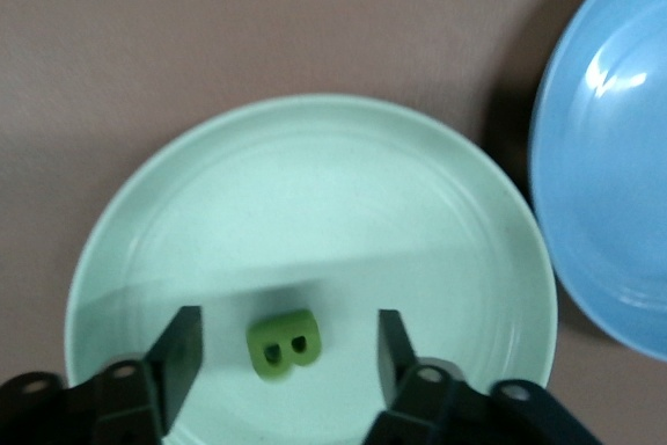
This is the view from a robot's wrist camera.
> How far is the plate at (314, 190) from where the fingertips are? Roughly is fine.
2 inches
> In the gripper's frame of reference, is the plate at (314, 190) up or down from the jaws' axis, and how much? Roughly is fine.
up: 2 inches
